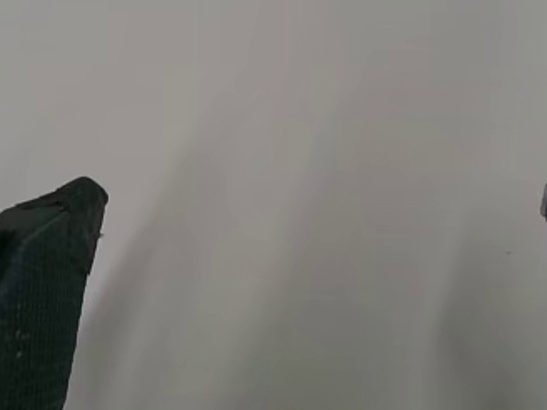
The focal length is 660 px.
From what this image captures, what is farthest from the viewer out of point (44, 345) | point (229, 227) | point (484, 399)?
point (229, 227)

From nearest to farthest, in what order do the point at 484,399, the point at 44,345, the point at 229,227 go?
the point at 44,345
the point at 484,399
the point at 229,227

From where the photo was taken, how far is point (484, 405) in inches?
5.13

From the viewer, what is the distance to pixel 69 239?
8.9 cm

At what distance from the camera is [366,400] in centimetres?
13.5

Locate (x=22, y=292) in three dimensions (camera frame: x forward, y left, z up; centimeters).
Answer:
(7.3, 2.7, -1.0)

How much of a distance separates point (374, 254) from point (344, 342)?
0.021 m

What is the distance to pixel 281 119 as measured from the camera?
0.561ft

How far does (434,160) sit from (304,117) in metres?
0.035

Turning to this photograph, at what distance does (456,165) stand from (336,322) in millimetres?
48

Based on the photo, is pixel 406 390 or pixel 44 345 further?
pixel 406 390

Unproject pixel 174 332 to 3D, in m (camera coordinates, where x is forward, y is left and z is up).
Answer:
(0.146, 0.022, -0.028)

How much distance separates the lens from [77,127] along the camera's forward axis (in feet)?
0.576

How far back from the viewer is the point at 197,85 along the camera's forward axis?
179 mm

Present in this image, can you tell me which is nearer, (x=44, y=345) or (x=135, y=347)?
(x=44, y=345)

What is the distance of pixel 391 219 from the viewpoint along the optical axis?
0.505ft

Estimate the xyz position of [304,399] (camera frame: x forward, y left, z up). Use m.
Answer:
(0.137, -0.006, -0.039)

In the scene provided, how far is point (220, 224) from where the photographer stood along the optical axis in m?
0.158

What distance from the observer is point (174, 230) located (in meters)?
0.158

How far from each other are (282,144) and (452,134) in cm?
4.3

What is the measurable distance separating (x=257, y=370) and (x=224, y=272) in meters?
0.024
